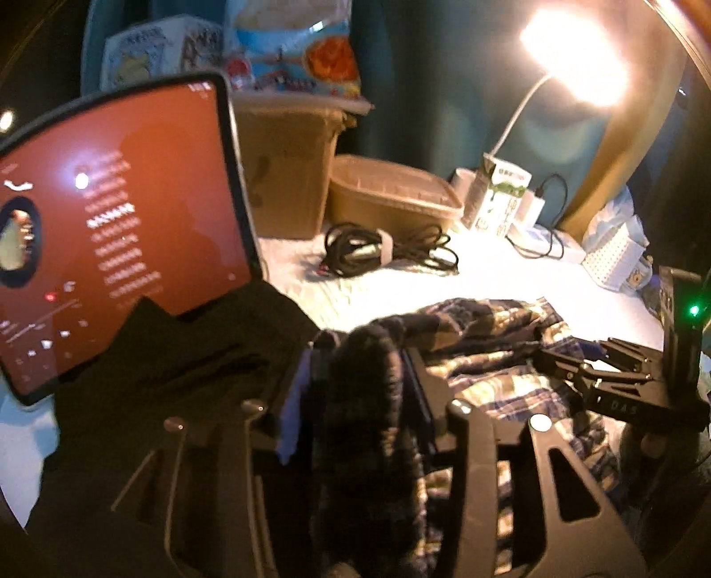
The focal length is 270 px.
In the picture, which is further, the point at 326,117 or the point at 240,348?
the point at 326,117

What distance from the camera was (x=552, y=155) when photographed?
28.2cm

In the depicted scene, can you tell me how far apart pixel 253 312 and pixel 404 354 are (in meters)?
0.104

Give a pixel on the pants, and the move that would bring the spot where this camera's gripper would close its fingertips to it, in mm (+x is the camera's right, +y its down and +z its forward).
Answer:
(488, 355), offset (85, 8, 23)

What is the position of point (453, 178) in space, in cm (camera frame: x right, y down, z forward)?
(14.6, -16.2, 35.7)

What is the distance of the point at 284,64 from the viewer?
0.650ft

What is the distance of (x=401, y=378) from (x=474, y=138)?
0.354 m

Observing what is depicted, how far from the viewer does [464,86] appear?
24.9 centimetres

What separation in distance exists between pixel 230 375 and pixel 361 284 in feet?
0.468

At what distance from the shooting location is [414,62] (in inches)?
9.61

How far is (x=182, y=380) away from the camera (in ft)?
0.391

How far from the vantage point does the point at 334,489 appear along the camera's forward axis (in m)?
0.076

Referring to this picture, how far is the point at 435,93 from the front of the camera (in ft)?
0.880

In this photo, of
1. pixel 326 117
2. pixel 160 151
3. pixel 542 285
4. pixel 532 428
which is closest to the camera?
pixel 532 428

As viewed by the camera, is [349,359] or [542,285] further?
[542,285]

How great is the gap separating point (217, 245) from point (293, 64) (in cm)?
20.3

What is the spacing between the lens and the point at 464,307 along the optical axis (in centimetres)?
14.6

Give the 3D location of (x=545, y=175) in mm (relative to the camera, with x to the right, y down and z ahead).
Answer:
(290, -172, 313)
